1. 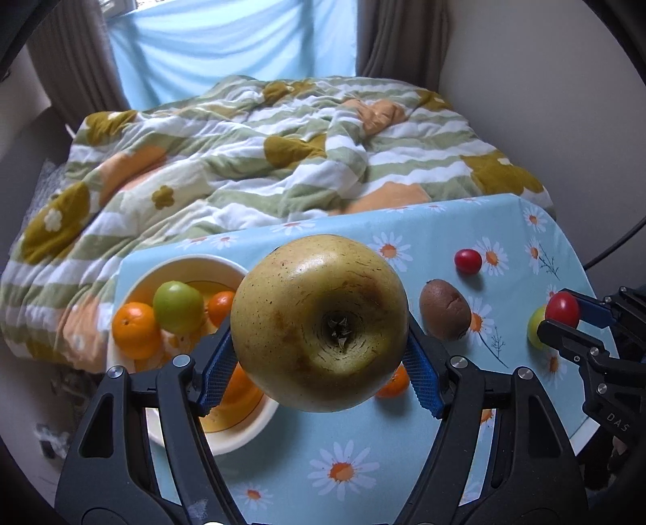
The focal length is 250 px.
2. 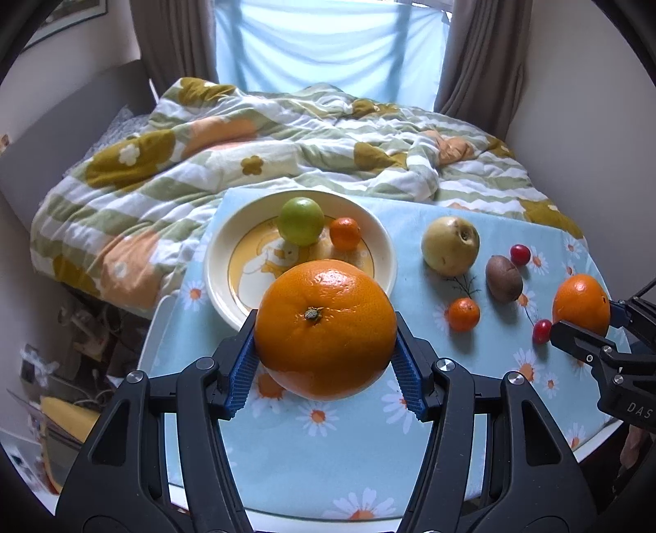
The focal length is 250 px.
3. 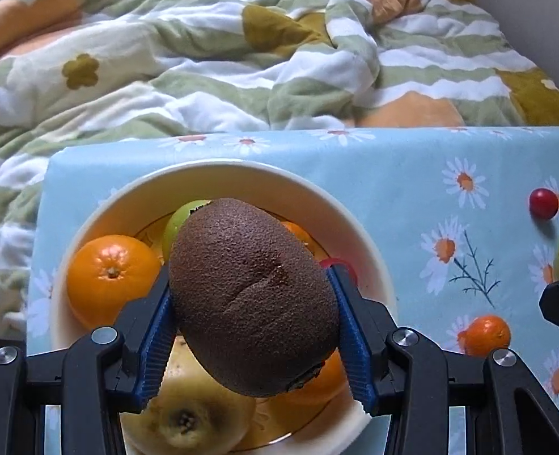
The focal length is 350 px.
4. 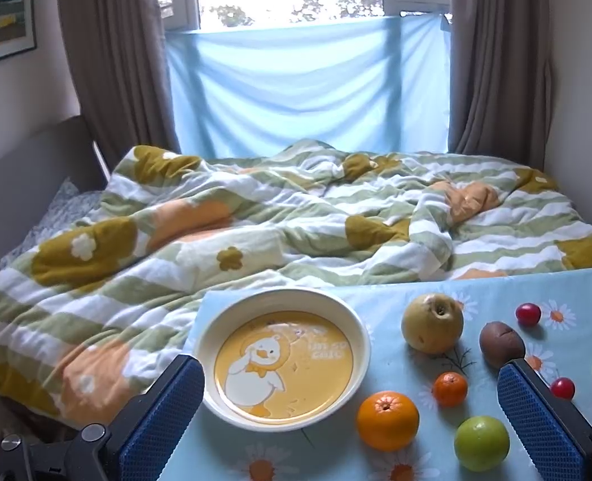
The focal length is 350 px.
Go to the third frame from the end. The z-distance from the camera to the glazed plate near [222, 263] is 262 millimeters.
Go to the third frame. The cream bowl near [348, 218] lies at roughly 215 millimeters from the camera.
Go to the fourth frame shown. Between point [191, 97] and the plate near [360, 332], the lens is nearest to the plate near [360, 332].
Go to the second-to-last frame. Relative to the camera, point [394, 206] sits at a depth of 266 millimeters.
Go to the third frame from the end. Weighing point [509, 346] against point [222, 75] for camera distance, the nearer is point [509, 346].
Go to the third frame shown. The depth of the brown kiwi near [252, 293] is 93 millimeters.
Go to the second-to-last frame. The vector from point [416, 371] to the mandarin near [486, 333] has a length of 181 millimeters.
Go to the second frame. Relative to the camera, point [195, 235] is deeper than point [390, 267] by 268 millimeters.
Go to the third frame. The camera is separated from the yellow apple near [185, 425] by 135 millimeters.
